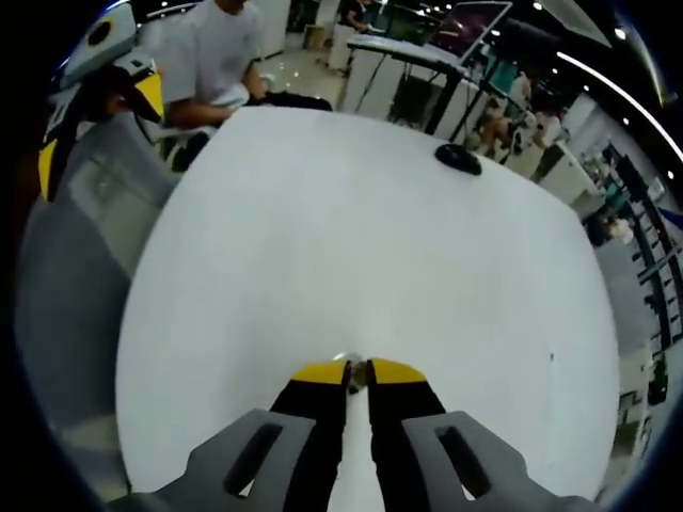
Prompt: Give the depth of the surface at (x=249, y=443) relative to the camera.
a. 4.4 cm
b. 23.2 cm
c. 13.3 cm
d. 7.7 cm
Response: a.

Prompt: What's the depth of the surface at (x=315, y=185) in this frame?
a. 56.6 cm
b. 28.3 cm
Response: b.

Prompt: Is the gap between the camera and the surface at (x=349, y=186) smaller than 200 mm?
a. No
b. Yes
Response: a.

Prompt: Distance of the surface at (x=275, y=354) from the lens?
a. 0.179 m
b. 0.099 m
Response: a.

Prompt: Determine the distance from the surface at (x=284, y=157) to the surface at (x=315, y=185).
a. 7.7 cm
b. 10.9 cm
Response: a.

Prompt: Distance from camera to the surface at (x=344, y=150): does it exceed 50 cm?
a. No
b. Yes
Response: a.

